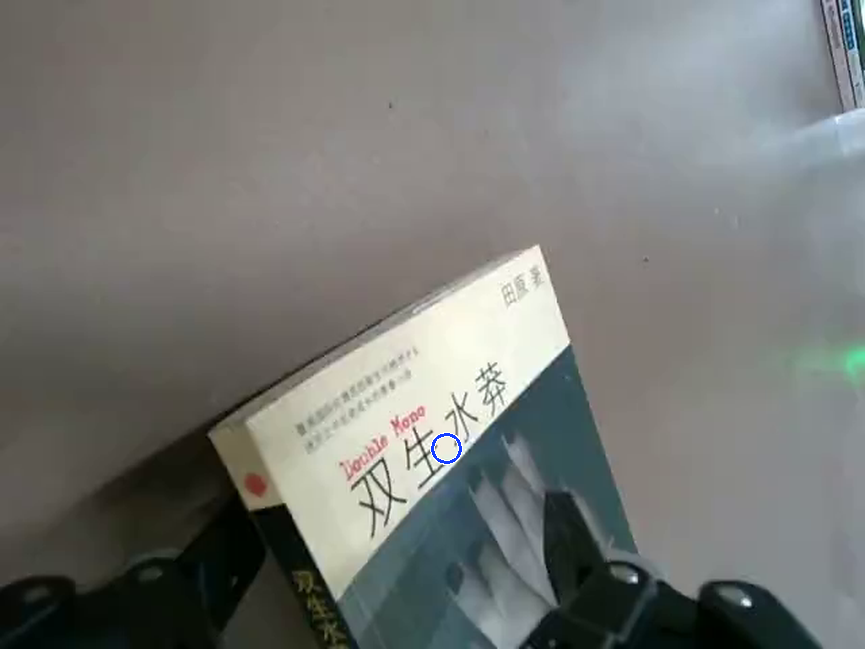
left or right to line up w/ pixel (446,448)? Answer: right
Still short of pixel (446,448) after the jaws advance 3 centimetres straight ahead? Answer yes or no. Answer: no
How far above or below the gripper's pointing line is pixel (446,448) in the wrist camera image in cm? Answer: up: 1.1
